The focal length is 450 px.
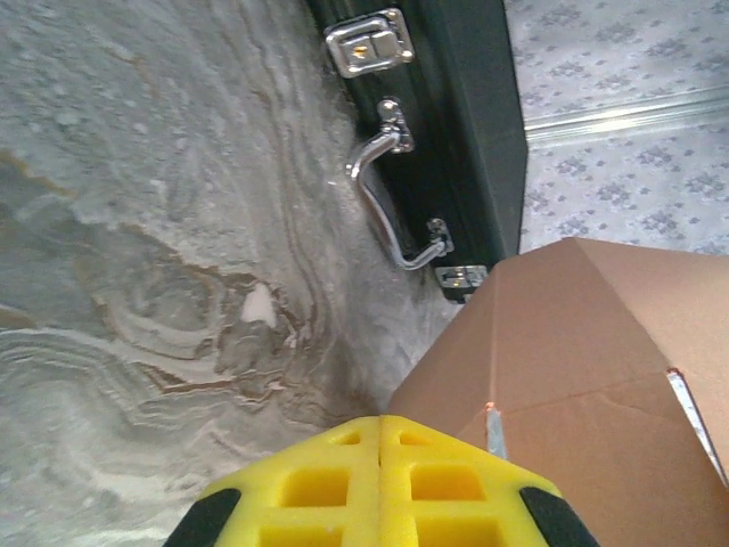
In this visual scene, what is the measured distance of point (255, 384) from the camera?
7.39 inches

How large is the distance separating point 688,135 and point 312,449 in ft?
2.907

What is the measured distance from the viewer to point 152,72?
0.481 feet

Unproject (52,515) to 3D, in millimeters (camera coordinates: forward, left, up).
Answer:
(117, 84, -64)

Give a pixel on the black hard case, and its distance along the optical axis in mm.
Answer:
(456, 114), 246 mm

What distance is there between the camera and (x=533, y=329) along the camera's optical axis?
166 millimetres

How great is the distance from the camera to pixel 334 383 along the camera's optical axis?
0.243 meters

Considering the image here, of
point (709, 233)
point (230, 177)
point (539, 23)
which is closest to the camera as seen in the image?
point (230, 177)

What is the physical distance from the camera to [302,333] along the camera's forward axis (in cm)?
21.8

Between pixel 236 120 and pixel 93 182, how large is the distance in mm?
69

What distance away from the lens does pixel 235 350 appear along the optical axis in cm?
17.7

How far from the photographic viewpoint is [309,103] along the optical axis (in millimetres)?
228

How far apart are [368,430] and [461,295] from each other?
31.3 cm

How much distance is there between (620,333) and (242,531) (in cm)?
13.2

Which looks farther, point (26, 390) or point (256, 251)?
point (256, 251)

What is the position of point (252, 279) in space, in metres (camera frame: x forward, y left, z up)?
(0.187, 0.049, -0.002)

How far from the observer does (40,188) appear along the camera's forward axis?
11.6 centimetres

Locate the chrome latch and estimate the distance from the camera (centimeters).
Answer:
(368,43), 21.5 centimeters

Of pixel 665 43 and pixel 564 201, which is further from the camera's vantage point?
pixel 564 201
